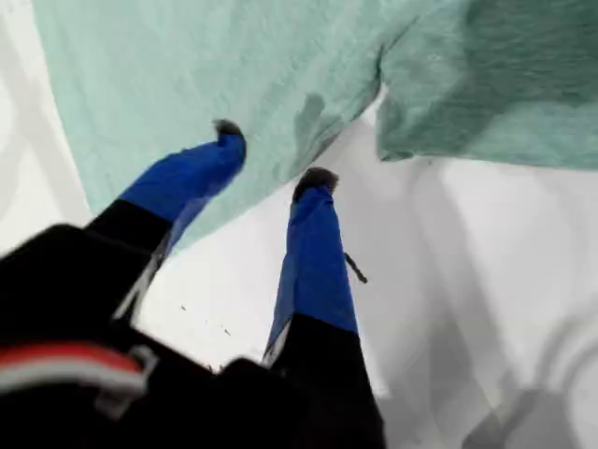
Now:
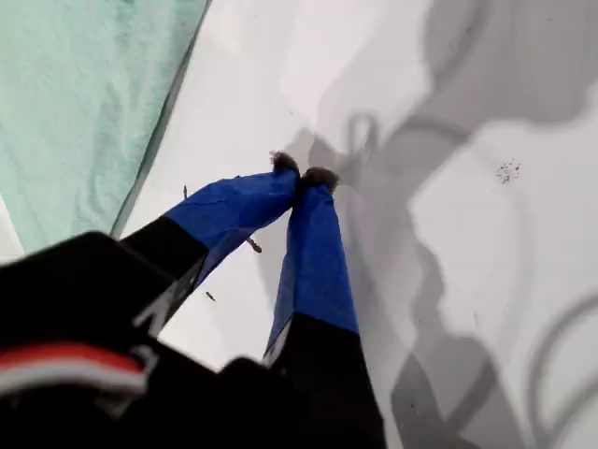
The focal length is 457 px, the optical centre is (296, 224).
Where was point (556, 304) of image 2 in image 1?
out of view
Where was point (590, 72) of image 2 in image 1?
out of view
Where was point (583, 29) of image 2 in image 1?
out of view
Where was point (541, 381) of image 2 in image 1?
out of view
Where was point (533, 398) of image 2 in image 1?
out of view
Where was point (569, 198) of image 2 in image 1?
out of view
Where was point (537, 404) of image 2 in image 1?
out of view
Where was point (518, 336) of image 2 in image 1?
out of view
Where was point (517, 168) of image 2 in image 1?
out of view
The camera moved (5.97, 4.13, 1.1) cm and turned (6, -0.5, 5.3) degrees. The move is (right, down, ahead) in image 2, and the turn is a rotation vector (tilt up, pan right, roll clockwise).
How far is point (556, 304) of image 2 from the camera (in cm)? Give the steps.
In image 1: out of view, so can't triangulate
Estimated depth ≈ 11.7 cm
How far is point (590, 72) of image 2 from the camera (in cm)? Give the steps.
In image 1: out of view, so can't triangulate
Estimated depth ≈ 10.3 cm
